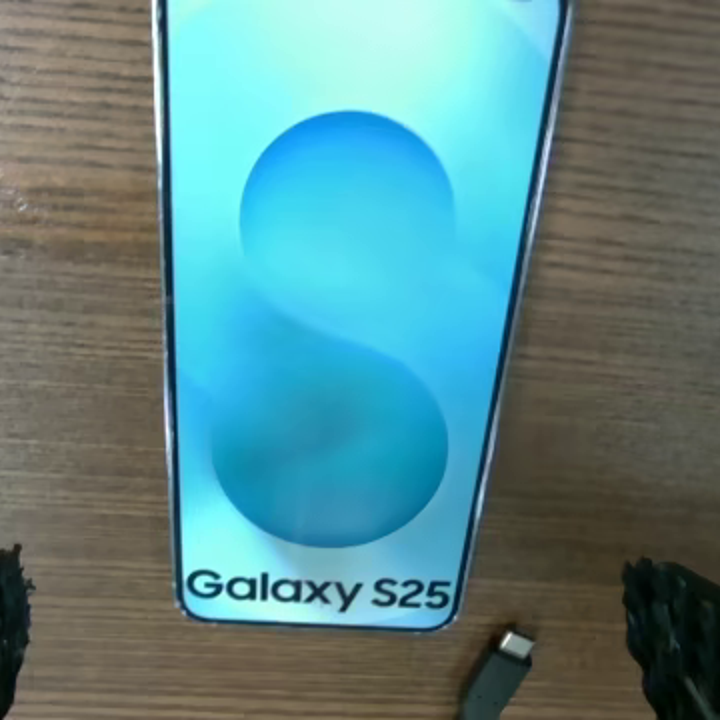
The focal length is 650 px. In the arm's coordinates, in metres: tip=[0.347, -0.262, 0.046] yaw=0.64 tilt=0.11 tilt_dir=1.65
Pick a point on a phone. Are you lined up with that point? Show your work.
Phone: pixel (355, 111)
Where the gripper would land: (325, 440)
Gap right in the picture ≈ 0.005 m
Gap up in the picture ≈ 0.066 m
Picture right, in the arm's axes = (cos(yaw), sin(yaw)) = (cos(0.64), sin(0.64)) = (0.802, 0.597)
Picture up, in the arm's axes = (-sin(yaw), cos(yaw)) = (-0.597, 0.802)
Move = gap right × picture right + gap up × picture up = 0.005 × (0.802, 0.597) + 0.066 × (-0.597, 0.802) = (-0.035, 0.056) m
Goal = tip + move = (0.347, -0.262) + (-0.035, 0.056) = (0.312, -0.206) m
Length of the move = √((-0.035)² + 0.056²) = 0.066 m
Lined up (within 0.02 m)? 0.066 ≥ 0.02, so no
